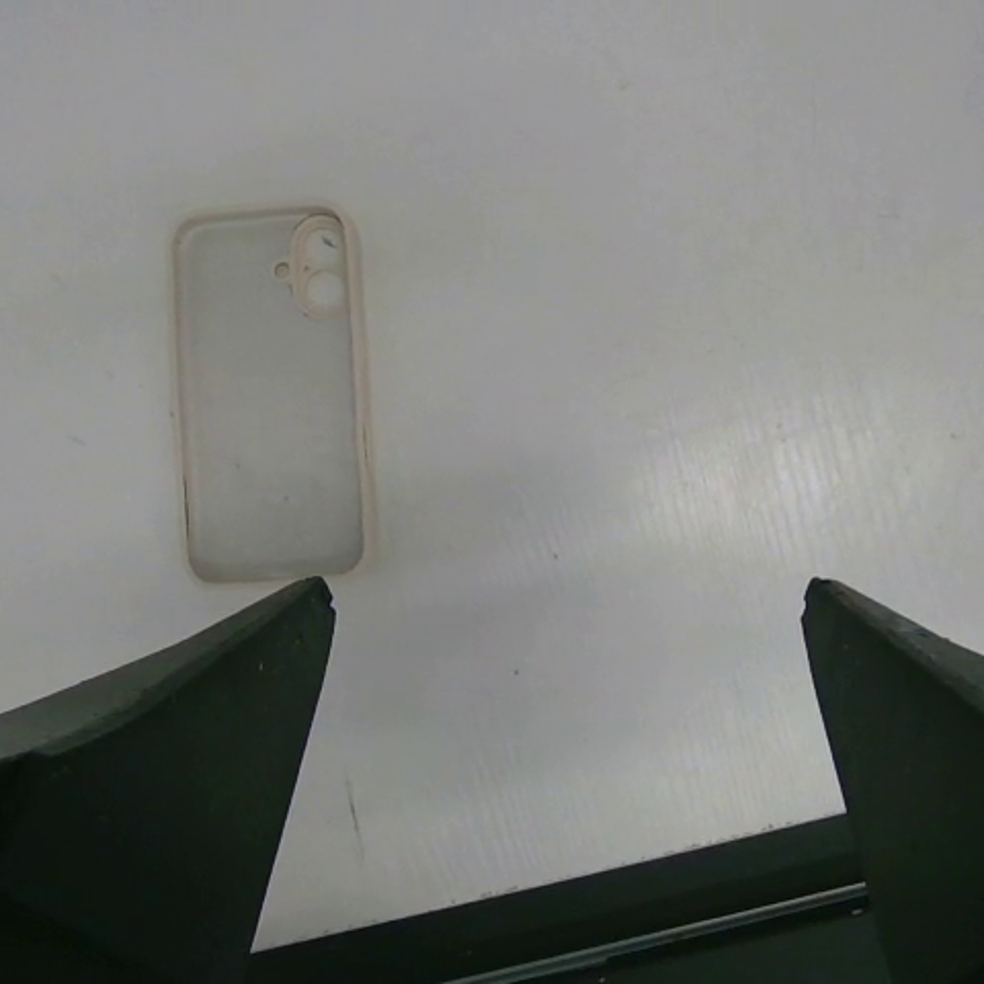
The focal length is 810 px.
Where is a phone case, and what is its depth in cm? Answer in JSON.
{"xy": [267, 281], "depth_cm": 32.0}
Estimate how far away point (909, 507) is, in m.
0.314
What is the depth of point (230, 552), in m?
0.320
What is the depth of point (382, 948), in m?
0.319
